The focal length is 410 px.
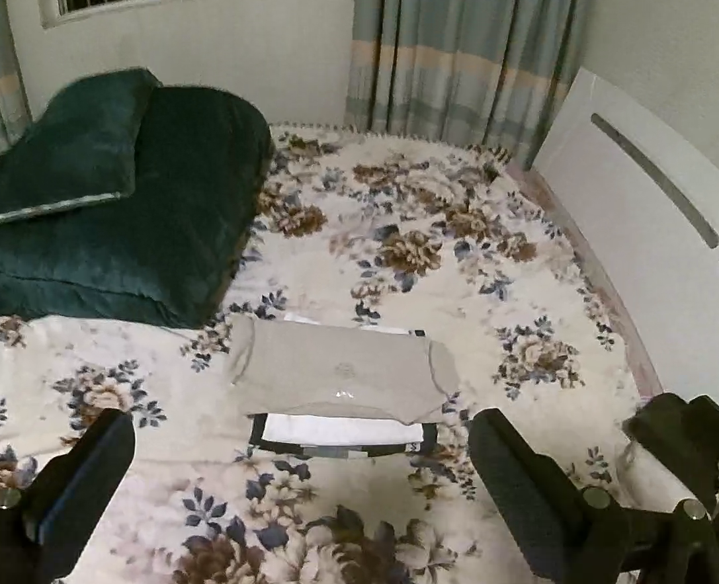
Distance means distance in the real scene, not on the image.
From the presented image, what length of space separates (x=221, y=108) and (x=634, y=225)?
1.235 meters

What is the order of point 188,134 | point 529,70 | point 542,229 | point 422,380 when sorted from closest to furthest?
point 422,380, point 188,134, point 542,229, point 529,70

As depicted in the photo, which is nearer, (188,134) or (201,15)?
(188,134)

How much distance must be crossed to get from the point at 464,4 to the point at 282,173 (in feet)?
3.116

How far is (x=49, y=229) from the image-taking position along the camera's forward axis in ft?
2.164

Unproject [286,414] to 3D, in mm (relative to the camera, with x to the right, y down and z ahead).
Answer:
(-105, 181, 572)

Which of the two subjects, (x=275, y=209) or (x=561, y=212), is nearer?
(x=275, y=209)

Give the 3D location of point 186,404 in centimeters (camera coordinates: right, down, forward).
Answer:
(-29.0, 19.3, 62.3)

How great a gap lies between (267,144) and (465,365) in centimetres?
84.2

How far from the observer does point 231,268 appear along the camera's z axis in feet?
2.748

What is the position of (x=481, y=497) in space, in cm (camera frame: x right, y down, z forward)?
(21.4, 33.7, 59.3)

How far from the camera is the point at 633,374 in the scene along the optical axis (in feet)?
2.659

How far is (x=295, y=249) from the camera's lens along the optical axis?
3.004 ft

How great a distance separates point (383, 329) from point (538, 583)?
1.845 ft

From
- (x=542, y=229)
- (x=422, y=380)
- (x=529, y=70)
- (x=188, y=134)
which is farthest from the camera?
(x=529, y=70)

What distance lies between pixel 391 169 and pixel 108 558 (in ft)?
3.938

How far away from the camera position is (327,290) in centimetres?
84.5

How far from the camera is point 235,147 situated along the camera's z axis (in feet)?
3.083

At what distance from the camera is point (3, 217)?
61.8 cm

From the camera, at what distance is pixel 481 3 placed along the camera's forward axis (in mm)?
1167

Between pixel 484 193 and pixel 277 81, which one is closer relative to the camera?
pixel 484 193

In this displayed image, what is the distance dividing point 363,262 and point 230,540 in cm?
63.5

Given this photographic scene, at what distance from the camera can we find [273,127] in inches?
51.81
